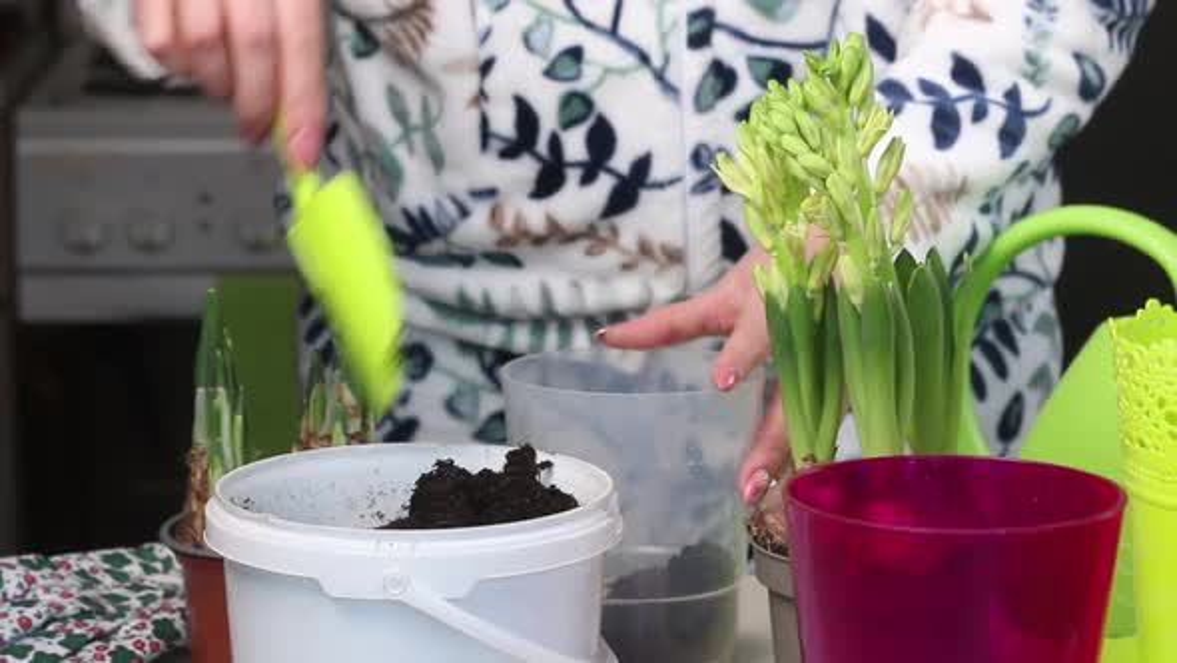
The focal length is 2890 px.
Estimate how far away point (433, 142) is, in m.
1.908
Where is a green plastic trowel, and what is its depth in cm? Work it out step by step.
Location: (350, 276)
Edge pixels: (280, 128), (390, 406)
Apparent span = sqrt((390 - 280)^2 + (406 - 128)^2) = 299 px
Physical span ≈ 14.6 cm
Depth = focal length * physical span / apparent span = 2890 * 14.6 / 299 = 141.1 cm
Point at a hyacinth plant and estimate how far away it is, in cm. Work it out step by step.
Location: (844, 266)
Edge pixels: (808, 54), (884, 454)
Apparent span = sqrt((884 - 808)^2 + (454 - 54)^2) = 407 px
Physical span ≈ 19.6 cm
Depth = focal length * physical span / apparent span = 2890 * 19.6 / 407 = 139.2 cm
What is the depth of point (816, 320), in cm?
141.5
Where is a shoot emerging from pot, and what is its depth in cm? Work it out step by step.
Location: (212, 420)
Edge pixels: (198, 546), (216, 292)
Apparent span = sqrt((216 - 198)^2 + (546 - 292)^2) = 255 px
Physical span ≈ 13.8 cm
Depth = focal length * physical span / apparent span = 2890 * 13.8 / 255 = 156.4 cm
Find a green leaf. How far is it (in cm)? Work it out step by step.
Location: (930, 364)
Edge pixels: (926, 268), (934, 452)
Apparent span = sqrt((934 - 926)^2 + (452 - 268)^2) = 184 px
Physical span ≈ 9.1 cm
Depth = focal length * physical span / apparent span = 2890 * 9.1 / 184 = 142.9 cm
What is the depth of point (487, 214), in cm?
189.6
